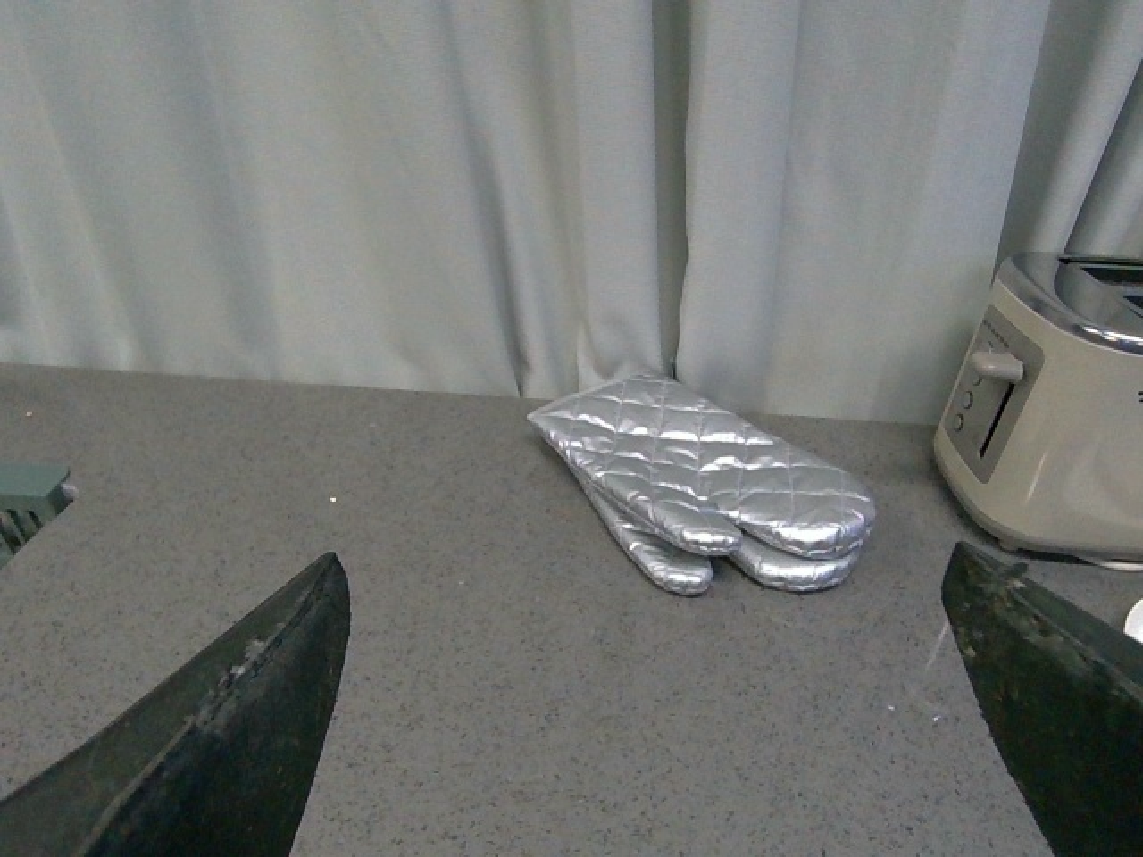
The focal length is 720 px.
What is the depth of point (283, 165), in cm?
60.4
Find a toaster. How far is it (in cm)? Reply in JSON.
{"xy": [1038, 447], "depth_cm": 48.3}
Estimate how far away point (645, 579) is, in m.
0.506
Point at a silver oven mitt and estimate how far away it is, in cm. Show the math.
Position in the image: (684, 468)
Opposite edges: (554, 402), (844, 556)
Size in pixels = sqrt((844 - 554)^2 + (556 - 402)^2) = 328 px
Actual size: about 26.8 cm
Depth = focal length * actual size / size in pixels = 720 * 26.8 / 328 = 58.8 cm
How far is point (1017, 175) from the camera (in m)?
0.567
